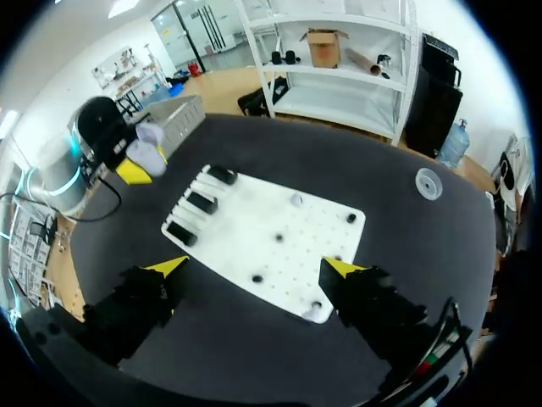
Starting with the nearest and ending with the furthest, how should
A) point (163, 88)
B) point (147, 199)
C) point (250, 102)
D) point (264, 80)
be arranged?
point (147, 199), point (264, 80), point (250, 102), point (163, 88)

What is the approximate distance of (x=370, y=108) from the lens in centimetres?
122.6

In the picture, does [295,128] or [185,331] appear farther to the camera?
[295,128]

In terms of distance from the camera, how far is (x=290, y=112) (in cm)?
144.8

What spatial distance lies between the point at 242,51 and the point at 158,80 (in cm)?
223.6

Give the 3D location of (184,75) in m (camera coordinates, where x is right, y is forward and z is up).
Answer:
(-1.888, 3.365, 3.040)

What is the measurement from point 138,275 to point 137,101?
3784mm

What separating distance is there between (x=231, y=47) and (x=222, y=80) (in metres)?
0.953

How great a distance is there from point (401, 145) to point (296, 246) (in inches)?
61.74

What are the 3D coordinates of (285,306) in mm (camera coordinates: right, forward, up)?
(30, 186, -130)

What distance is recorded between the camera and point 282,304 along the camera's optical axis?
188 millimetres

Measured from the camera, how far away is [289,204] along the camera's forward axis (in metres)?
0.257

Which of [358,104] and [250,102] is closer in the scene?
[358,104]

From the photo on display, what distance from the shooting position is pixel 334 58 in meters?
0.825

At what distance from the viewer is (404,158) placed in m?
0.257

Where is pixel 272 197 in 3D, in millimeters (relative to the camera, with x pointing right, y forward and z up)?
(17, 270, 0)

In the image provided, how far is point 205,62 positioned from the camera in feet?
10.160

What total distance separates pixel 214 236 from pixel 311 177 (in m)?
0.177

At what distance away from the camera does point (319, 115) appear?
4.298 ft

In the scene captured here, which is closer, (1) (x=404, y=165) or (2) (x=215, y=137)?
(1) (x=404, y=165)

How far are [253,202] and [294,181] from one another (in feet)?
0.244

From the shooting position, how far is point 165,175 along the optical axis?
378mm

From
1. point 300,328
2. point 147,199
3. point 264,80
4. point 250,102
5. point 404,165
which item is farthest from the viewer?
point 250,102
